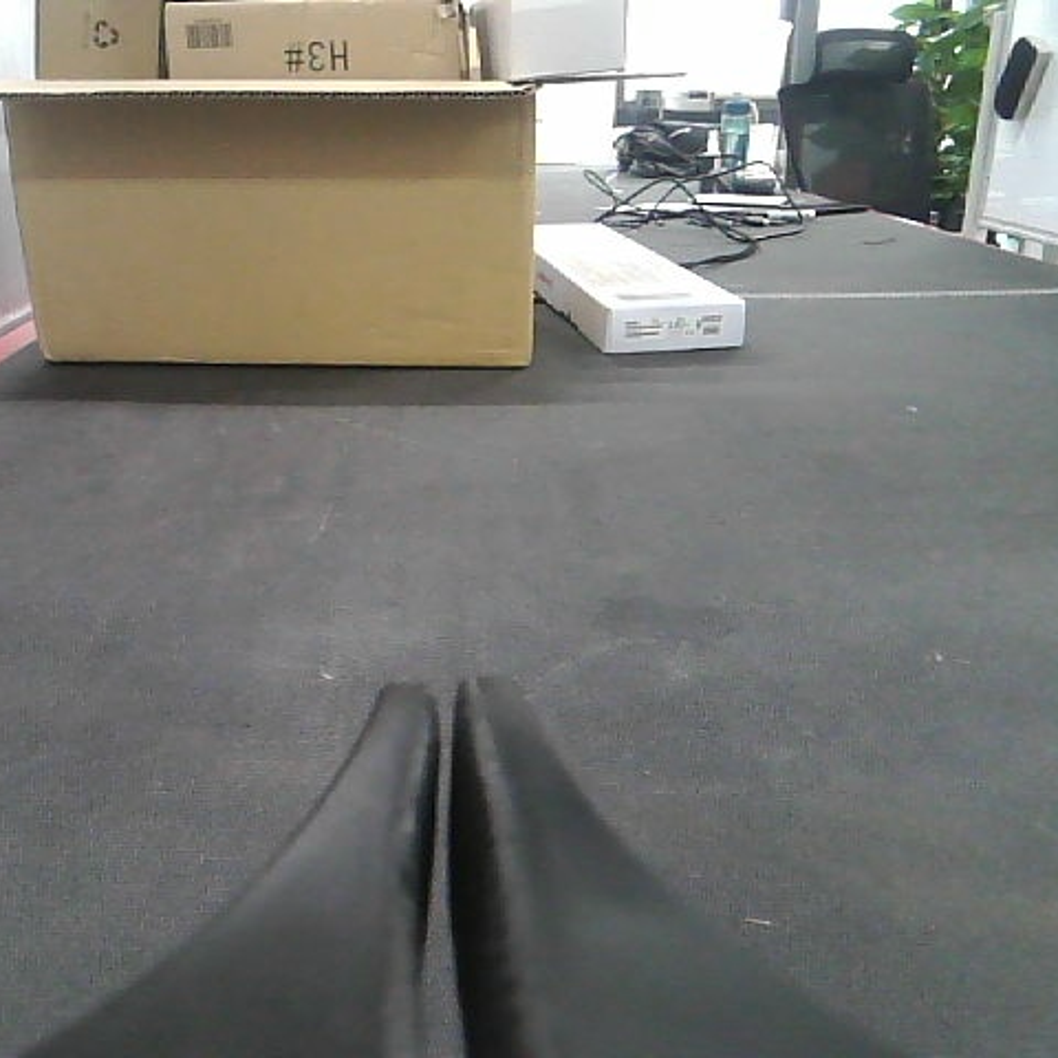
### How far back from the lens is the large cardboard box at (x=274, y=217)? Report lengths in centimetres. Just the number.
92.4

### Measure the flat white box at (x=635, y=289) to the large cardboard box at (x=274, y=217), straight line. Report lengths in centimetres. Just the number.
37.4

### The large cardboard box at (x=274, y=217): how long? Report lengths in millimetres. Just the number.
436

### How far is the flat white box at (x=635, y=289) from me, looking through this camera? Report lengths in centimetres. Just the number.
108.8

